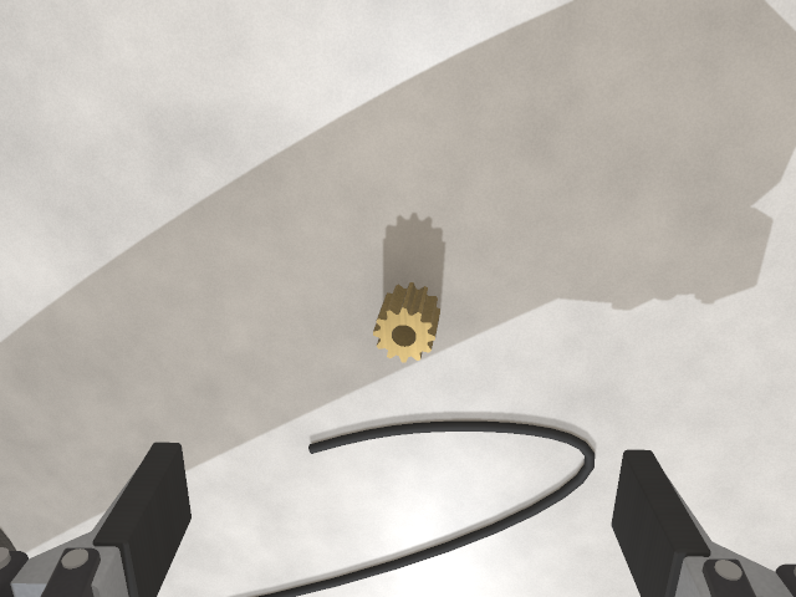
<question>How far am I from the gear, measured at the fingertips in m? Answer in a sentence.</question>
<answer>Distance is 0.089 meters.</answer>
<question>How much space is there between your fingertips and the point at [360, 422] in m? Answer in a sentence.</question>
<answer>The fingertips are 0.133 meters from the point at [360, 422].</answer>
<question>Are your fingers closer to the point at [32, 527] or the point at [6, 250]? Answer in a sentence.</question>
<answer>My pick is the point at [6, 250].</answer>
